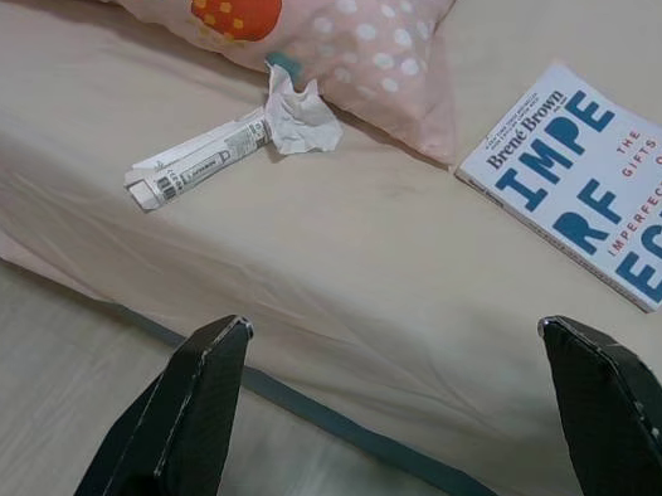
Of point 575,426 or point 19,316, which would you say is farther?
point 19,316

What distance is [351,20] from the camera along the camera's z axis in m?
0.410

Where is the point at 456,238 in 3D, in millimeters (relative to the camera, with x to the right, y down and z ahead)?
(107, -8, 424)

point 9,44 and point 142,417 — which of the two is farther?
point 9,44

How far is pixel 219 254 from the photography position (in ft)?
1.354

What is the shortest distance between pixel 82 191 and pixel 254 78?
0.186 metres

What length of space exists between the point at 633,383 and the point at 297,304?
0.337 m

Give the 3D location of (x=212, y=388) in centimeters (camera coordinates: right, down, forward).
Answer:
(-2.0, 2.4, 8.9)

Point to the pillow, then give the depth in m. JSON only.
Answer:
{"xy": [330, 4], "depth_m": 0.408}

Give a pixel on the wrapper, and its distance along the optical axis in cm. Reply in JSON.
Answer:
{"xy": [223, 150], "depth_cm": 43.5}

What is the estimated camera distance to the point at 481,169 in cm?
45.6

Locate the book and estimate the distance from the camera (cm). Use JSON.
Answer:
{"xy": [608, 195], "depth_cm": 43.3}

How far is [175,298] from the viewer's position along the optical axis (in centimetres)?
48.0

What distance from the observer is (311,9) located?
16.19 inches

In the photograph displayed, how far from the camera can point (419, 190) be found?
0.447 meters

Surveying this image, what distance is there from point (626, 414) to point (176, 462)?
0.221 ft

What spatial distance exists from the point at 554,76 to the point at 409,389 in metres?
0.323

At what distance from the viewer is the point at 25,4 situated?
50.6 centimetres

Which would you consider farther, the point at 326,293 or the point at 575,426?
the point at 326,293

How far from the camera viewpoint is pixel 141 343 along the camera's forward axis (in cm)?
81.1
